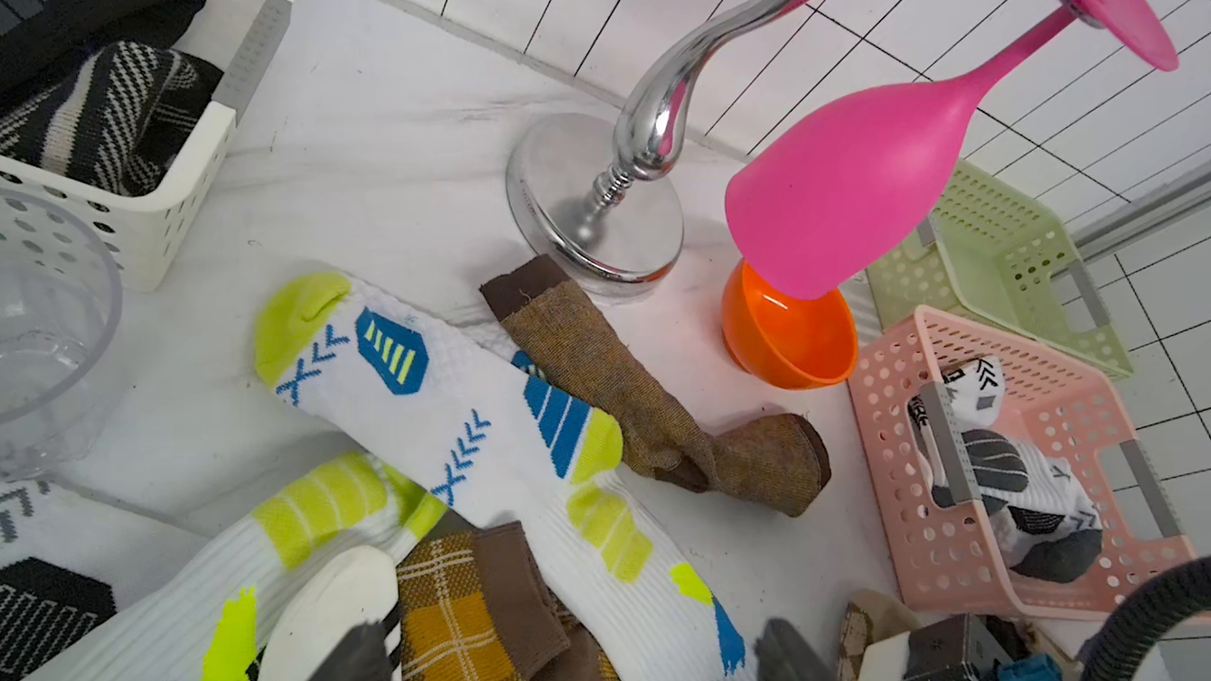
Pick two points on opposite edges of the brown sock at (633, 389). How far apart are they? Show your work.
Real size ≈ 25.4 cm
Endpoints: (482, 294), (809, 501)
Size in pixels = √((809 - 482)² + (501 - 294)²) = 387 px
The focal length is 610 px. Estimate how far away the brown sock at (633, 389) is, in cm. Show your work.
Depth = focal length · real size / size in pixels = 610 · 25.4 / 387 = 40.0 cm
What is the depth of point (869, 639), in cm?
40.3
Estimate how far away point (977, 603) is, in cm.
39.3
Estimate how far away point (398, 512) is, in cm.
28.9
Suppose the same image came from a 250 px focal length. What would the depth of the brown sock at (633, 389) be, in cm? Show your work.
Depth = focal length · real size / size in pixels = 250 · 25.4 / 387 = 16.4 cm
